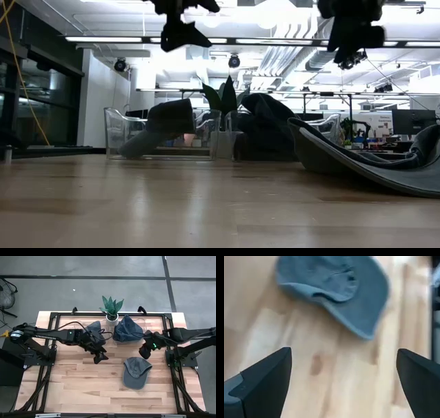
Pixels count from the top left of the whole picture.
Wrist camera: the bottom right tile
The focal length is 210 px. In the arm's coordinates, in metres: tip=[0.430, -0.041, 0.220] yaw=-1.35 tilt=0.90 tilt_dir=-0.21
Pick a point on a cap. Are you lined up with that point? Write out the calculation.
Cap: pixel (334, 274)
Spot straight below the gripper: (266, 397)
Offset right in the picture ~ 0.094 m
Offset up in the picture ~ 0.222 m
Picture right, in the arm's axes = (cos(yaw), sin(yaw)) = (cos(-1.35), sin(-1.35)) = (0.219, -0.976)
Picture up, in the arm's axes = (-sin(yaw), cos(yaw)) = (0.976, 0.219)
Move = offset right * picture right + offset up * picture up = 0.094 * (0.219, -0.976) + 0.222 * (0.976, 0.219) = (0.237, -0.043) m
Target = tip + move = (0.430, -0.041) + (0.237, -0.043) = (0.667, -0.084) m
Distance to move = sqrt(0.237**2 + (-0.043)**2) = 0.241 m
Lined up (within 0.02 m)? 0.241 >= 0.02, so no
